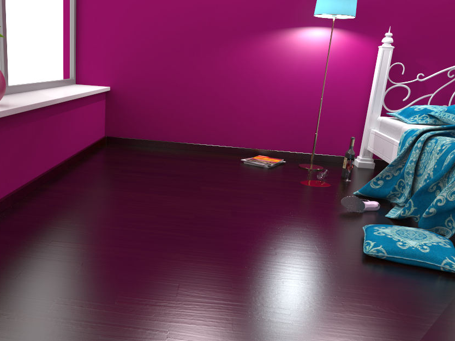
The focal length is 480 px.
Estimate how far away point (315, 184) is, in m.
3.458
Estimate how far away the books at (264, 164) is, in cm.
404.2
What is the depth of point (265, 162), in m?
4.037
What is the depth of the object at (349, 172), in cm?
359.3
